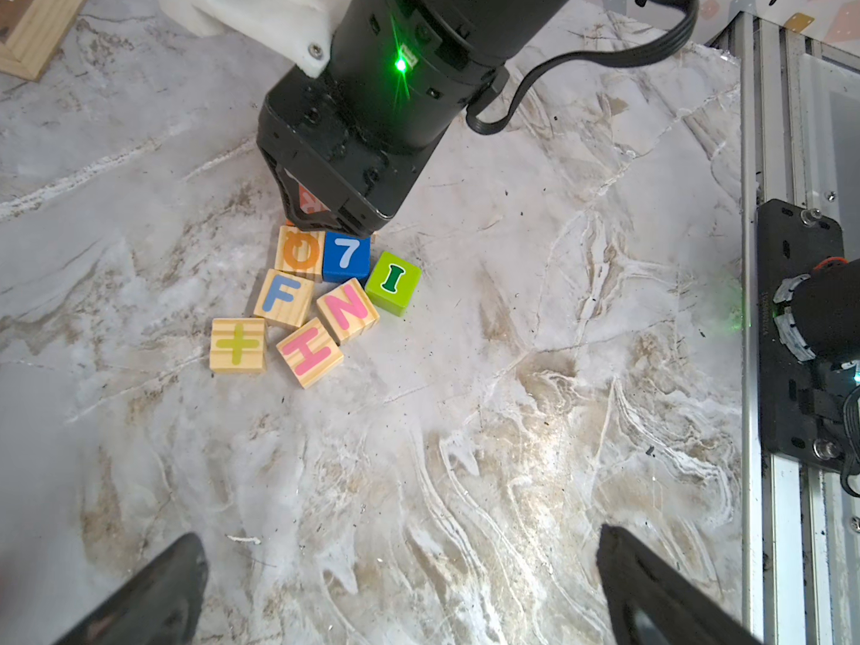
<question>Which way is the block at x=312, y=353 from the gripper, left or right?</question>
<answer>left</answer>
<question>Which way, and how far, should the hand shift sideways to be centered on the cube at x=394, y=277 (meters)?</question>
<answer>0.007 metres left</answer>
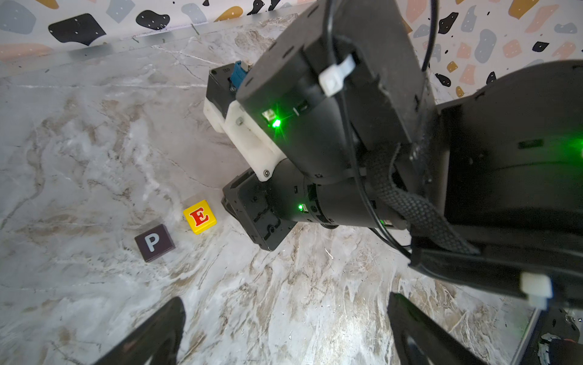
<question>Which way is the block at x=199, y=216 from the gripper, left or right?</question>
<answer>left</answer>
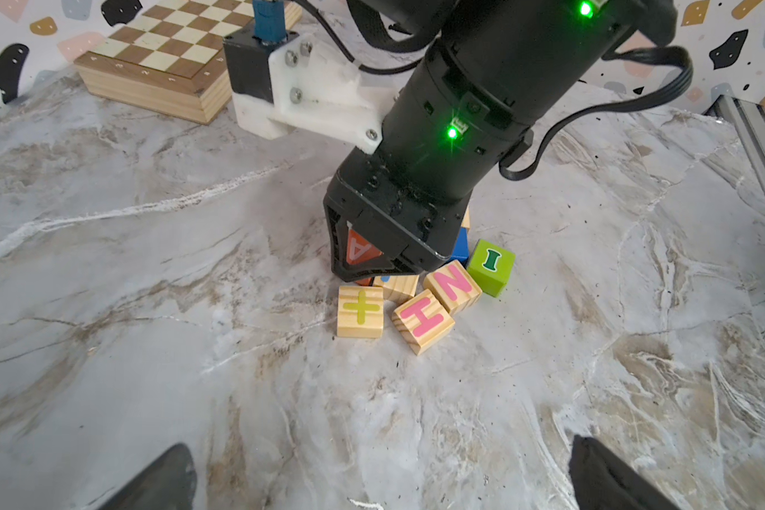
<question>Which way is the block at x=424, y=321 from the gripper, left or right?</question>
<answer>right</answer>
